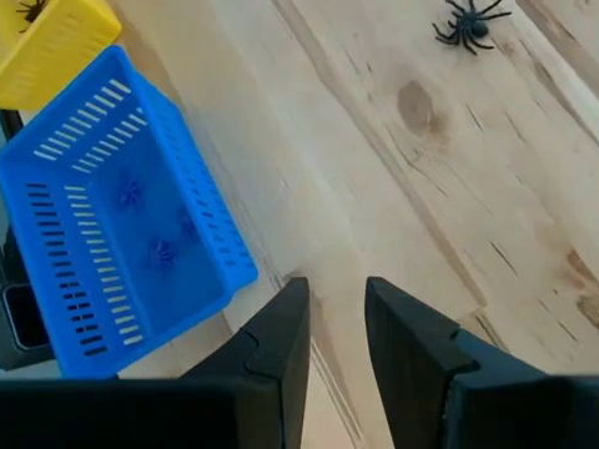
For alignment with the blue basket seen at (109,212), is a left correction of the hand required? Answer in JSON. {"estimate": true}
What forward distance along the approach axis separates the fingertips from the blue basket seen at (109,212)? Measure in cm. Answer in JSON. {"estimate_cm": 17}
